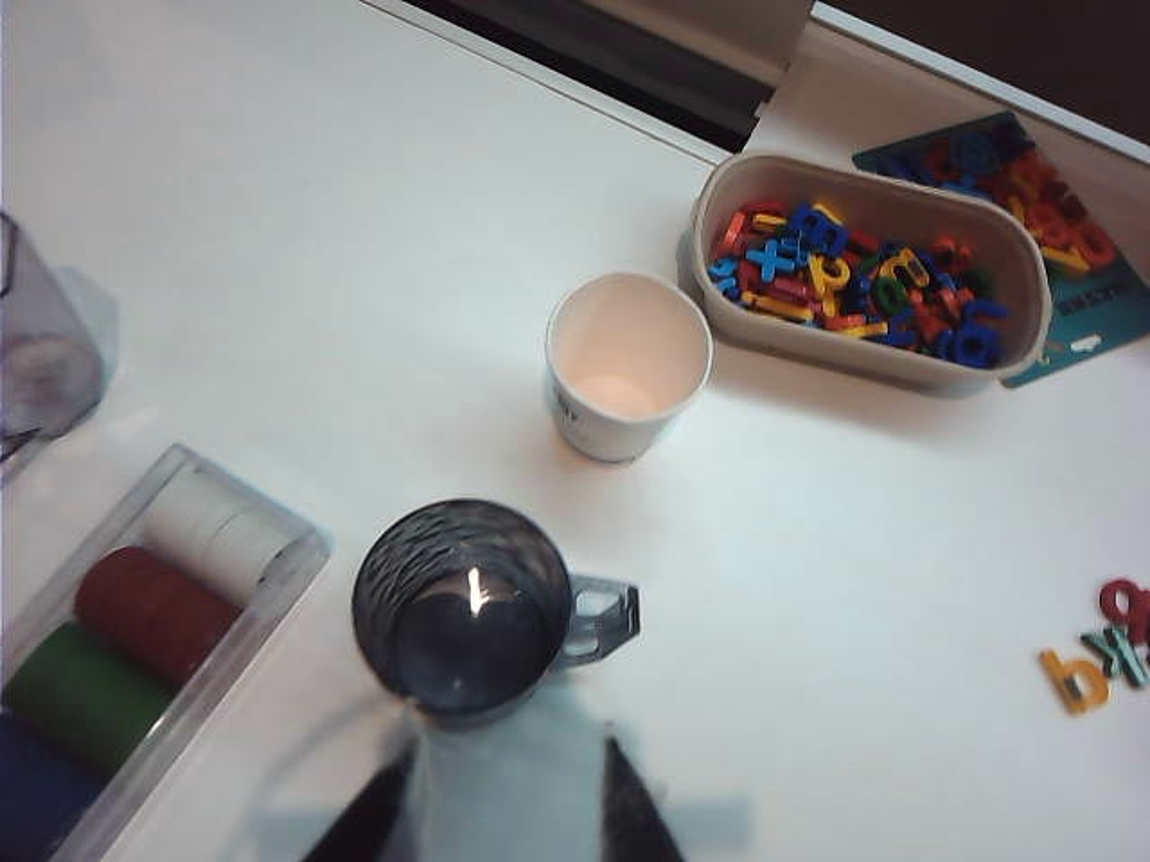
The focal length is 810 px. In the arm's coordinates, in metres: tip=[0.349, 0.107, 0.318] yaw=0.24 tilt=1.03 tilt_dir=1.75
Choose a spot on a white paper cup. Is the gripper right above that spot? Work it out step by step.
White paper cup: at (629, 340)
Spot straight below the gripper: (496, 821)
Error right in the picture ≈ 0.050 m
Error up in the picture ≈ 0.212 m
Picture right, in the arm's axes = (cos(yaw), sin(yaw)) = (cos(0.24), sin(0.24)) = (0.971, 0.238)
Picture up, in the arm's axes = (-sin(yaw), cos(yaw)) = (-0.238, 0.971)
Move = error right * picture right + error up * picture up = 0.050 * (0.971, 0.238) + 0.212 * (-0.238, 0.971) = (-0.002, 0.218) m
New position = tip + move = (0.349, 0.107) + (-0.002, 0.218) = (0.347, 0.325) m
Length of the move = sqrt((-0.002)^2 + 0.218^2) = 0.218 m
Lined up (within 0.02 m)? 0.218 >= 0.02, so no
